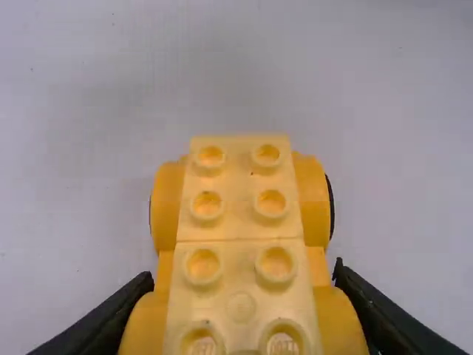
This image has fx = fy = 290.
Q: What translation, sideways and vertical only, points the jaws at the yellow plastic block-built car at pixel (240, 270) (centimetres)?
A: You'd go 0.1cm left and 2.6cm up.
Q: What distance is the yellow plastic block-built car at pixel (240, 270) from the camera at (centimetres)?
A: 6.4cm.
